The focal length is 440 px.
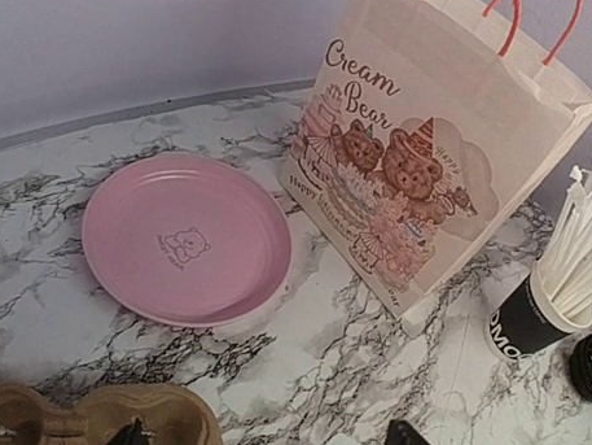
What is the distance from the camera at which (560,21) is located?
625 mm

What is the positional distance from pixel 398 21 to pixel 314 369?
0.978 ft

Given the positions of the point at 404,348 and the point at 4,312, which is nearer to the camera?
the point at 4,312

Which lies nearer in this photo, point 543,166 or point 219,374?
point 543,166

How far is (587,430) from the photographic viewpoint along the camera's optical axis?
0.415 m

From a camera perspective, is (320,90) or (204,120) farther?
(204,120)

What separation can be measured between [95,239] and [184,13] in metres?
0.296

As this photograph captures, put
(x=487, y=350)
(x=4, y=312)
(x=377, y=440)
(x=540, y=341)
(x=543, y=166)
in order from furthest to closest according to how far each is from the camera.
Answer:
(x=487, y=350)
(x=540, y=341)
(x=377, y=440)
(x=4, y=312)
(x=543, y=166)

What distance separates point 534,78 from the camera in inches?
13.42

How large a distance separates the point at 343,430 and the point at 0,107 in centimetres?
49.2

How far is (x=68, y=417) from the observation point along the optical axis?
0.246 metres

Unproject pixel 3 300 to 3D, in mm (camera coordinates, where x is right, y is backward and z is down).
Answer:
(-250, -313, 68)

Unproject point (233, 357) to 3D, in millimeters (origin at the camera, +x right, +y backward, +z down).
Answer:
(-52, -357, 115)

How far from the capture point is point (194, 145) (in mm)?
506

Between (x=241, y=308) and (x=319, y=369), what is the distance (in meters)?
0.088

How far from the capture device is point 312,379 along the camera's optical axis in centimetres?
36.6

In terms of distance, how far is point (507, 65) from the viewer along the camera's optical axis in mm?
259

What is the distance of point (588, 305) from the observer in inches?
15.27

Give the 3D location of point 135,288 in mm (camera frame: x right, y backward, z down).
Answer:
(-139, -360, 58)

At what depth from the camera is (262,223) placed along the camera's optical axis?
0.448 m

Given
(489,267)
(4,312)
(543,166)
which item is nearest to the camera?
(543,166)

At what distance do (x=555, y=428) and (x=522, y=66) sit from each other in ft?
1.272

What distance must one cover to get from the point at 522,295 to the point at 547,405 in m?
0.150
